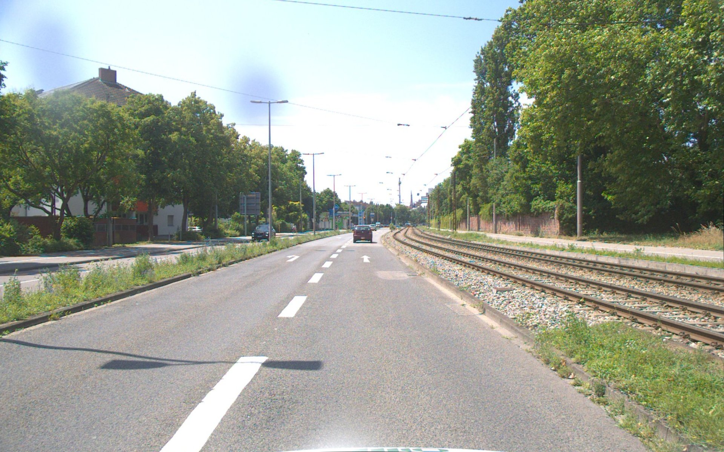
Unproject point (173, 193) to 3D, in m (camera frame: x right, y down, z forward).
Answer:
(-20.30, -2.89, 63.43)

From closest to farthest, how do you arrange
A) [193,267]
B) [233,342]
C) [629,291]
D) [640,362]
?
[640,362]
[233,342]
[629,291]
[193,267]

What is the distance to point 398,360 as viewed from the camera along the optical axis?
22.4 feet

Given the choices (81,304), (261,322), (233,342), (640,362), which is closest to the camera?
(640,362)

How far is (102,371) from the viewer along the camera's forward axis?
6.40 meters

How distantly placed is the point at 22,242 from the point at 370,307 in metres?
26.8

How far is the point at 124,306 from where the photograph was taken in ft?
37.6

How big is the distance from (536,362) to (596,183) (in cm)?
3887

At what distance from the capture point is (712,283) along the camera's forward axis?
14.2m

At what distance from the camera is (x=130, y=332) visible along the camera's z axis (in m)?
8.60

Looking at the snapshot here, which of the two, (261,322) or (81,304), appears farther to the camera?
(81,304)

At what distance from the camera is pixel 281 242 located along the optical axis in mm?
40007

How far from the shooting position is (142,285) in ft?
46.4

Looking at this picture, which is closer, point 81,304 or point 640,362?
point 640,362

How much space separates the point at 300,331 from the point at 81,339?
294 cm

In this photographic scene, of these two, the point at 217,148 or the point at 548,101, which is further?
the point at 217,148

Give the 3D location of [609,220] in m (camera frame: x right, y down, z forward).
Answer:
(17.11, -0.13, 43.14)

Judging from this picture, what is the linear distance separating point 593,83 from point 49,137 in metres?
29.1

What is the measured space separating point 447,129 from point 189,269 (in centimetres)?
1482

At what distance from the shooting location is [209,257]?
2139 centimetres

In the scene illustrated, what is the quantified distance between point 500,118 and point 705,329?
6613 cm

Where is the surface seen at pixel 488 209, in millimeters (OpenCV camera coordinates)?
(14607, -1487, 73510)

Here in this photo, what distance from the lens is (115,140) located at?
39958 millimetres
